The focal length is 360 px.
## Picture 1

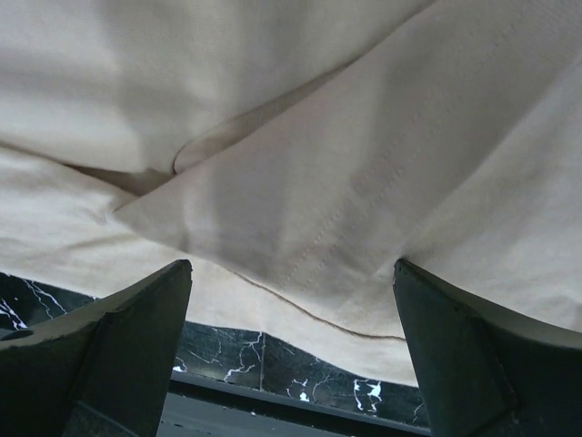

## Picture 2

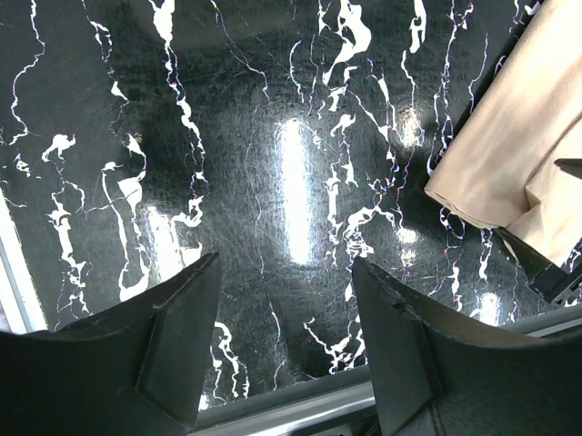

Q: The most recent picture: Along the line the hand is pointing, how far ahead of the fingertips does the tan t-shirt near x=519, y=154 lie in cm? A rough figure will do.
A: 17 centimetres
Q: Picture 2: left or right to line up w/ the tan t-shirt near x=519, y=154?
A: right
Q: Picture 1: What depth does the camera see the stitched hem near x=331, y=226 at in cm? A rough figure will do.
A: 14 centimetres
